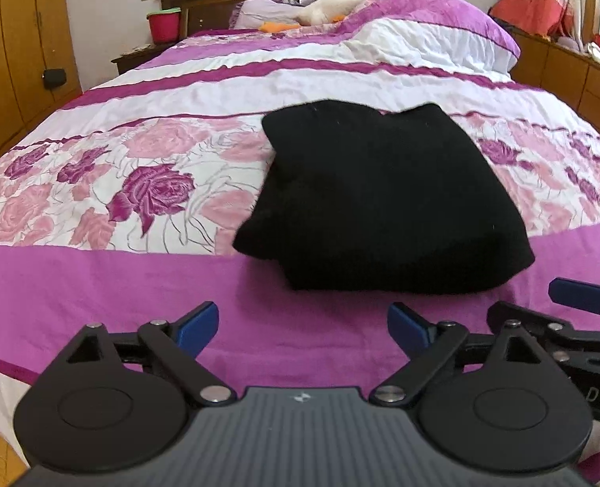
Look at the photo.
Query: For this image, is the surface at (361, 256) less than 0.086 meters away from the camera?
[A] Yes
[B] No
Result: B
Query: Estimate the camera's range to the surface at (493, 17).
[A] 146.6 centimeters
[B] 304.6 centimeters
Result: A
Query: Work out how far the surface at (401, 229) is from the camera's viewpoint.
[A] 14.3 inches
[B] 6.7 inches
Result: B
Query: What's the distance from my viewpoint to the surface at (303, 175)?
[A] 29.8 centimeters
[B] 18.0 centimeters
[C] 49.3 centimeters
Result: B
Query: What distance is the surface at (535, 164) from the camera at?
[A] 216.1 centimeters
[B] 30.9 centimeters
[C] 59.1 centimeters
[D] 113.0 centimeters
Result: B
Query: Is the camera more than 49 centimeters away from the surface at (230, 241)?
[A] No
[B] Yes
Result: A
